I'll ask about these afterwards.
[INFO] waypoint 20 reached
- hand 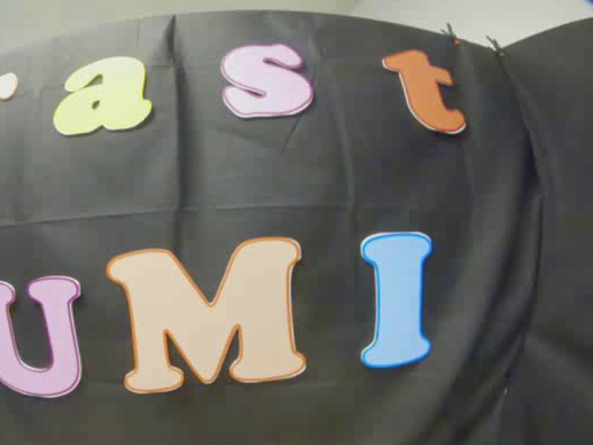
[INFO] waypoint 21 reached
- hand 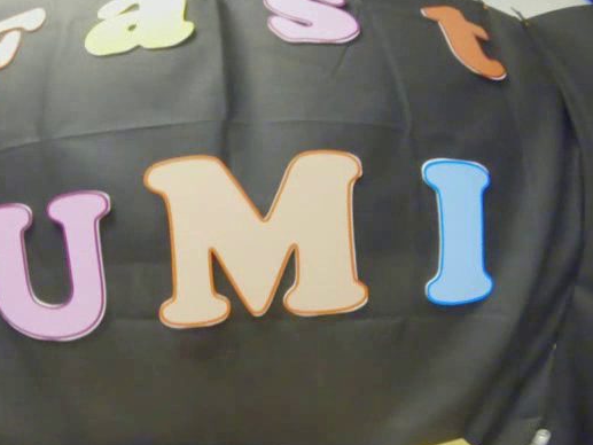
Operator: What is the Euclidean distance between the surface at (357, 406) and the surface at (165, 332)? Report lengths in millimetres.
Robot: Approximately 385 millimetres.
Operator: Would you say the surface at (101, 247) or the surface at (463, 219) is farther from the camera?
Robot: The surface at (463, 219).
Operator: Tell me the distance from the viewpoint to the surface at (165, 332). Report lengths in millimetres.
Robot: Approximately 560 millimetres.
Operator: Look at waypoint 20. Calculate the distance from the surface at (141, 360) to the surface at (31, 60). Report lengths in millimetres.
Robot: Approximately 899 millimetres.
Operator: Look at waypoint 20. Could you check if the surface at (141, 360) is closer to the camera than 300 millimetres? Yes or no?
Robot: No.
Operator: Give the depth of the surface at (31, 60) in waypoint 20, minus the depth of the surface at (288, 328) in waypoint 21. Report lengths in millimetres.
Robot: 113 millimetres.
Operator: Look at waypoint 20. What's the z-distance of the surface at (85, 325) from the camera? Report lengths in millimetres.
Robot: Approximately 600 millimetres.
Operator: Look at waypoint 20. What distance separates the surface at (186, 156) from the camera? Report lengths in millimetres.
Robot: Approximately 703 millimetres.
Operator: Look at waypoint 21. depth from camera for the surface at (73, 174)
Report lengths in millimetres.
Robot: Approximately 569 millimetres.
